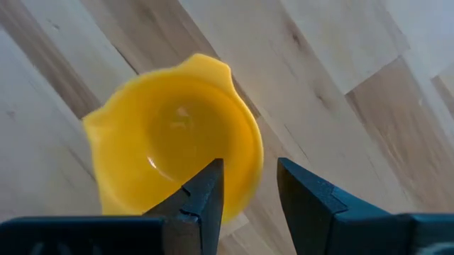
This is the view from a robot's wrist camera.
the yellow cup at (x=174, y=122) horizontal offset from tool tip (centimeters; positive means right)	-4
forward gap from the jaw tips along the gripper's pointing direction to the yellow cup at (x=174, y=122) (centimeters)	3
